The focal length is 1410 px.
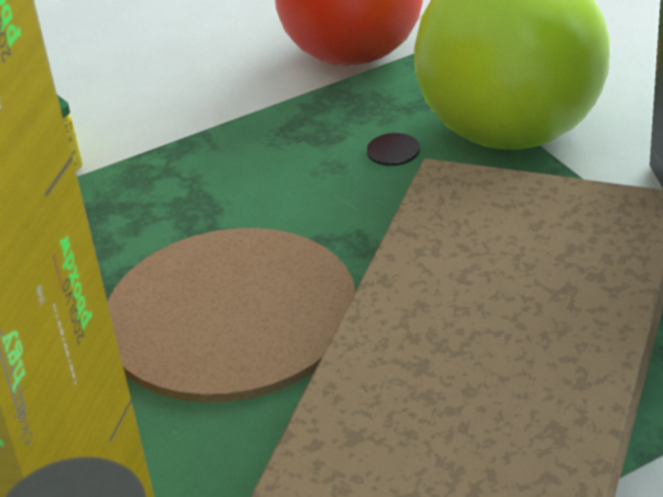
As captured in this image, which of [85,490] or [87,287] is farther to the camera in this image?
[87,287]

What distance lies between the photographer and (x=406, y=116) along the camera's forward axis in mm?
614

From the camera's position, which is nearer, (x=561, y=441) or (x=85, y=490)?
(x=85, y=490)

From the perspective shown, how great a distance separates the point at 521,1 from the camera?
54.2 centimetres

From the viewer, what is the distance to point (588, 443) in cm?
42.4

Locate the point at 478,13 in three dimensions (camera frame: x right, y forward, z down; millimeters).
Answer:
(57, 544, -91)

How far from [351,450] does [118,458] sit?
0.261 feet

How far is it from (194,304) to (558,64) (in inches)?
6.55

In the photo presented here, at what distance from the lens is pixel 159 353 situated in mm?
500

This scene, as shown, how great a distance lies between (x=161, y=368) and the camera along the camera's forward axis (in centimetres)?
49.4

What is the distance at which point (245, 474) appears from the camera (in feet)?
1.497

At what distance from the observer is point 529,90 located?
0.542m

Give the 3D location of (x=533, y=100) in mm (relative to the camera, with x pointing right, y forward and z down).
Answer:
(78, 544, -57)

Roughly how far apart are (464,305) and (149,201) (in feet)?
0.529

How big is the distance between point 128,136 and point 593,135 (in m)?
0.202

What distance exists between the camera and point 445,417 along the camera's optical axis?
43.8 cm
